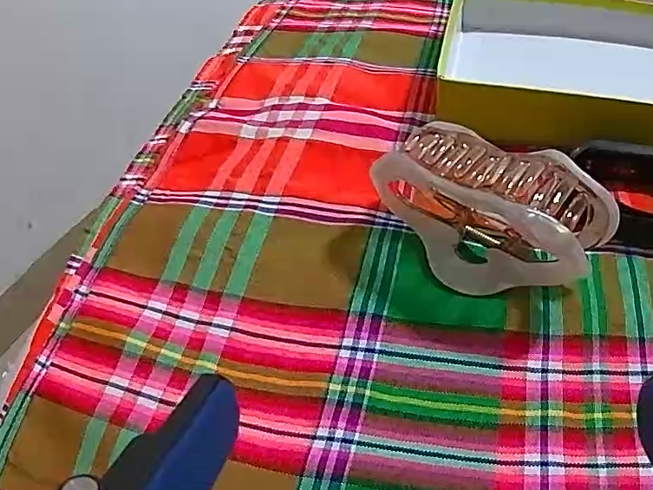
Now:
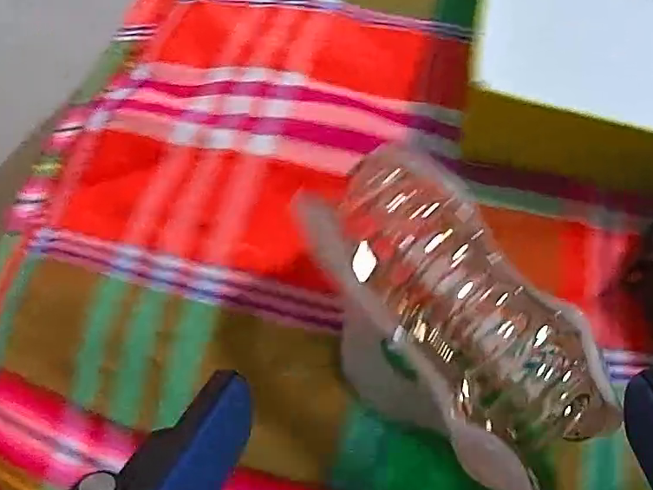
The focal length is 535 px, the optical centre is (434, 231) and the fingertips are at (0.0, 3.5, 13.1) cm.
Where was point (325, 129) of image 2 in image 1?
[345, 123]
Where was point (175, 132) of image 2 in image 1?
[241, 130]
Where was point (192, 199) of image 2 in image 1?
[254, 163]
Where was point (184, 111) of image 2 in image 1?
[245, 120]
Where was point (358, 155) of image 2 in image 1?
[367, 137]
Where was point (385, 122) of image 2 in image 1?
[385, 121]
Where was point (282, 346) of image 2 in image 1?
[318, 234]
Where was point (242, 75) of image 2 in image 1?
[285, 100]
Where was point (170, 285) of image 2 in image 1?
[240, 207]
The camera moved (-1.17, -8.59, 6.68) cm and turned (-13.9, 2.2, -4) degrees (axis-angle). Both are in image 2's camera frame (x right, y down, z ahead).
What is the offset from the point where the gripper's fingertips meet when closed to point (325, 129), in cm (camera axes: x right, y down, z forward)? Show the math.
Match in image 1: (345, 123)
Lens distortion: small
Without the rotation = (345, 123) rotated by (13.9, -2.2, 4) degrees = (328, -31)
Disparity in y = -31 - 129 = -160 px
Pixels from centre = -31 - 231 = -262 px
Depth = (focal length * move down - pixels from centre * move ahead) / disparity = (535 * (-8.59) - (-262) * 6.68) / (-160) = (-4595.65 - (-1750.16)) / (-160) = -2845.49 / (-160) = 17.8 cm
Right of the camera = (x - centre x) * depth / focal length = (325 - 434) * 17.8 / 535 = -3.6 cm
Down from the camera = (y - centre y) * depth / focal length = (129 - 231) * 17.8 / 535 = -3.4 cm
Offset = (right, down, depth) - fingertips = (-3.6, -3.4, 17.8) - (0.0, 3.5, 13.1) = (-3.6, -6.9, 4.7) cm
Between the fingers? no
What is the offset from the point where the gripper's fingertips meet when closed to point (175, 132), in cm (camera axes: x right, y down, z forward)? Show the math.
Match in image 1: (241, 130)
Lens distortion: large, but it mostly cancels out here
Without the rotation = (241, 130) rotated by (13.9, -2.2, 4) degrees = (213, -33)
Disparity in y = -33 - 132 = -165 px
Pixels from centre = -33 - 231 = -264 px
Depth = (focal length * move down - pixels from centre * move ahead) / disparity = (535 * (-8.59) - (-264) * 6.68) / (-165) = (-4595.65 - (-1763.52)) / (-165) = -2832.13 / (-165) = 17.2 cm
Right of the camera ~ -9.2 cm
Down from the camera ~ -3.5 cm
Offset = (right, down, depth) - fingertips = (-9.2, -3.5, 17.2) - (0.0, 3.5, 13.1) = (-9.2, -7.0, 4.1) cm
Between the fingers? no
